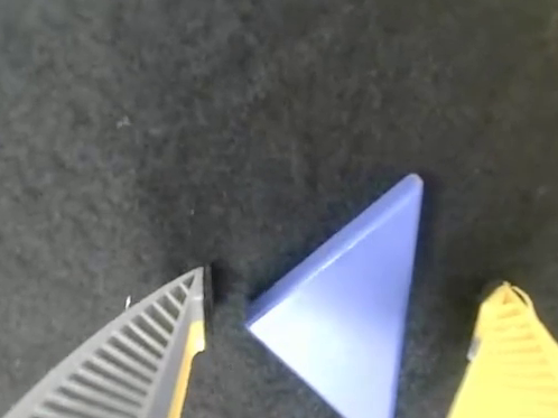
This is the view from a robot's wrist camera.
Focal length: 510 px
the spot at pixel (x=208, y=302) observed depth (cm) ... 11.7
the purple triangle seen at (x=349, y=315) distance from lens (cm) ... 11.9
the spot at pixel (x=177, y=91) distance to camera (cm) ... 10.4
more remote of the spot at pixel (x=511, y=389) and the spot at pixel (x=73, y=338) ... spot at pixel (x=73, y=338)
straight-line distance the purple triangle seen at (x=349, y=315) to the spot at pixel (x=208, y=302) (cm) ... 3.2
